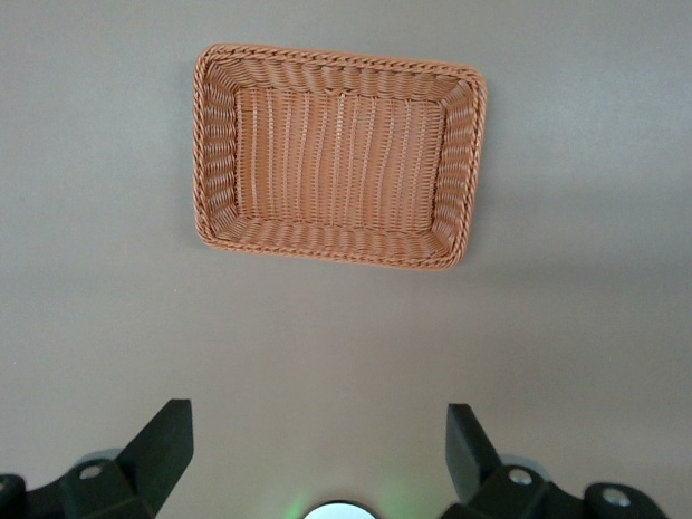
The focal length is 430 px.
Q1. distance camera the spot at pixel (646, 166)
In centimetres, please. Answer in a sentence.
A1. Judging by eye, the spot at pixel (646, 166) is 56.9 centimetres from the camera.

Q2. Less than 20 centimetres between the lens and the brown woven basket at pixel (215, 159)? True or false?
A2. False

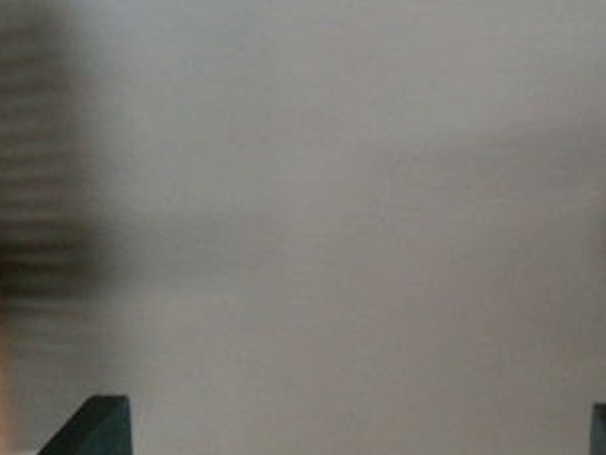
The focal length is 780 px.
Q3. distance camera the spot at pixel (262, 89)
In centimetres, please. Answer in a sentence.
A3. Judging by eye, the spot at pixel (262, 89) is 34.4 centimetres from the camera.

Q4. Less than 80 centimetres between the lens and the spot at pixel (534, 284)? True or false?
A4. True

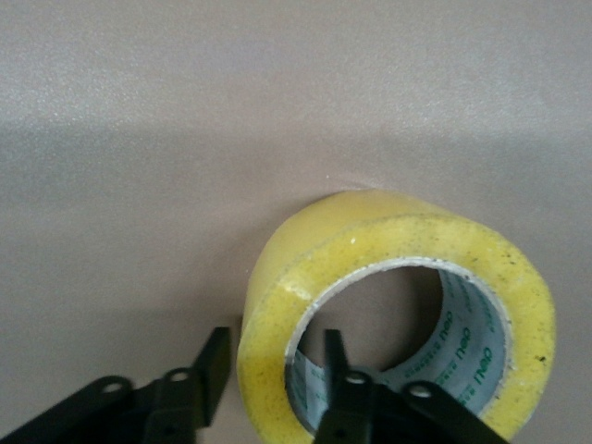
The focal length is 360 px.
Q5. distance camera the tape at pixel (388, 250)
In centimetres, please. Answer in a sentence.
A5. Judging by eye, the tape at pixel (388, 250) is 10.4 centimetres from the camera.

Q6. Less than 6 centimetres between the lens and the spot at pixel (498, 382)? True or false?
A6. False

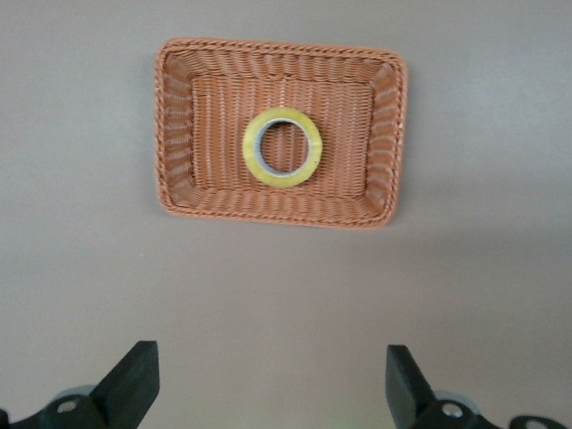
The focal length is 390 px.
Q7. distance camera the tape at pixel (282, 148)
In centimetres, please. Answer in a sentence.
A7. Judging by eye, the tape at pixel (282, 148) is 60.5 centimetres from the camera.

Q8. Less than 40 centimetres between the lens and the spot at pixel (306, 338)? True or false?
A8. False

